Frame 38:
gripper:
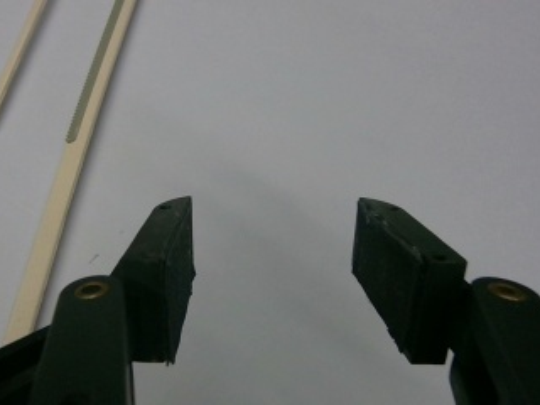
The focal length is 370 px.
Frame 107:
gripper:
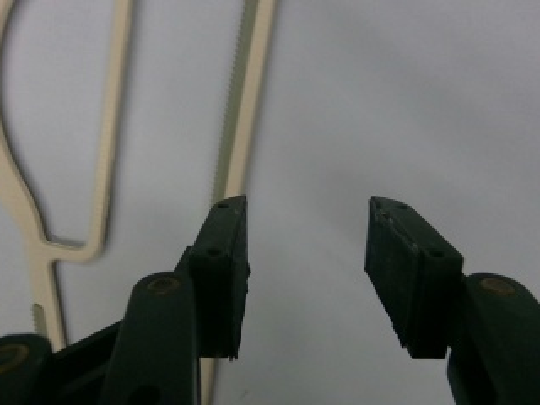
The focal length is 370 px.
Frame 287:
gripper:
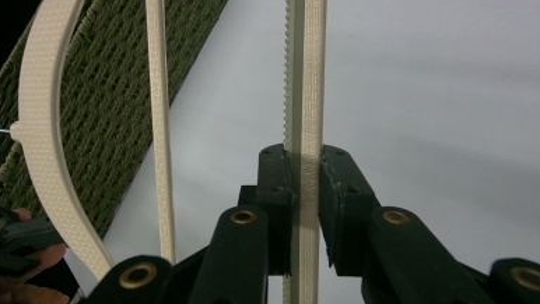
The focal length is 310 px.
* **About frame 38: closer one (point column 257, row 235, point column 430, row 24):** Point column 257, row 235.
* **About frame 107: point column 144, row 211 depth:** 16.7cm.
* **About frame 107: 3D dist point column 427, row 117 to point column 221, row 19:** 9.9cm.
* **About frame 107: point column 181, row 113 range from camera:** 16.1cm.
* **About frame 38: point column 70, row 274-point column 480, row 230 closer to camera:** Point column 70, row 274.
